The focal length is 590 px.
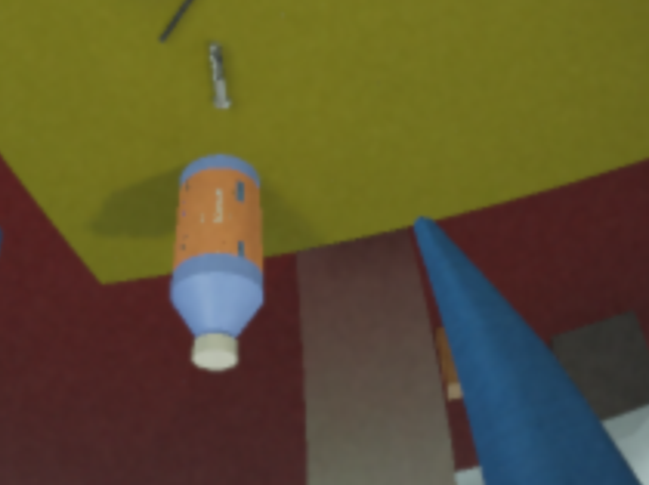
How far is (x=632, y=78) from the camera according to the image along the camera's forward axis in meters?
0.47

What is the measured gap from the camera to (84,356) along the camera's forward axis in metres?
2.26

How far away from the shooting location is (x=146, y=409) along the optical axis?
2734 mm

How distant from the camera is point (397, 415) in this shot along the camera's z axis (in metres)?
1.43

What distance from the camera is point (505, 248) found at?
193.6 centimetres

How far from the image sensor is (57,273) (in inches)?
70.16

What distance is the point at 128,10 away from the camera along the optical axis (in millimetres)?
360
